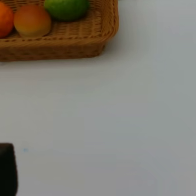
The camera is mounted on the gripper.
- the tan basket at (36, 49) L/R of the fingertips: Left
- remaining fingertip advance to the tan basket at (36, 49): 0.39 m
